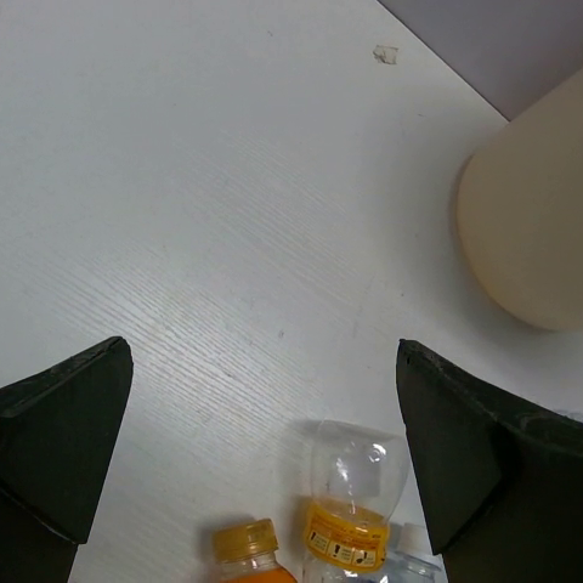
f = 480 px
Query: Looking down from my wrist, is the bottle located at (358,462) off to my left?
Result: Nope.
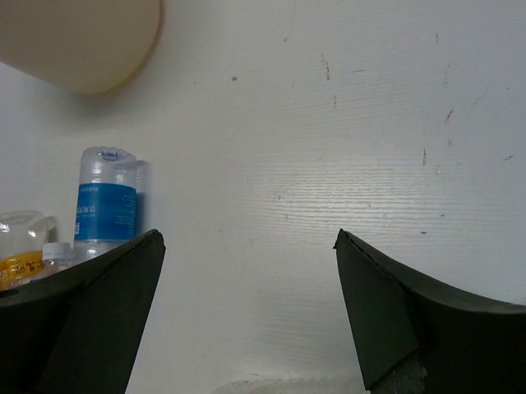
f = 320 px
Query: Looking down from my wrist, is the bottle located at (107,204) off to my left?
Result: Yep.
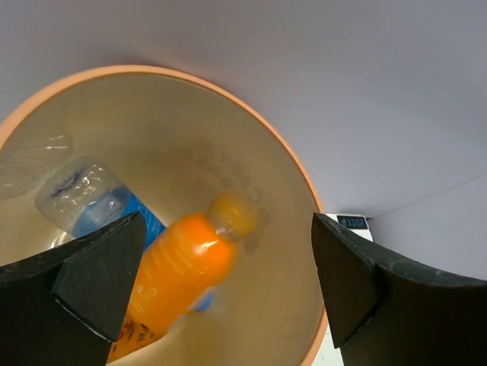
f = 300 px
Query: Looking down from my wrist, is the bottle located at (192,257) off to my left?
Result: Yep.
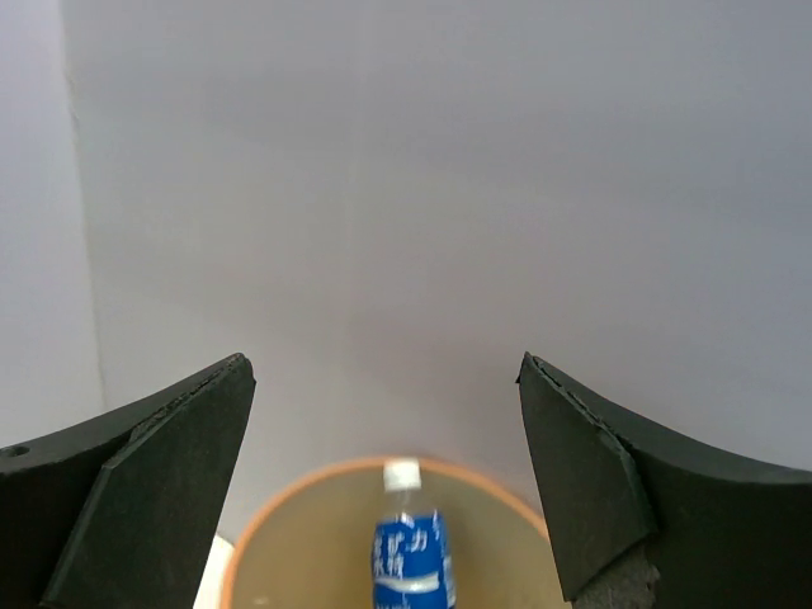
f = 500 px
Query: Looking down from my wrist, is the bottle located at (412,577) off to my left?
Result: Nope.
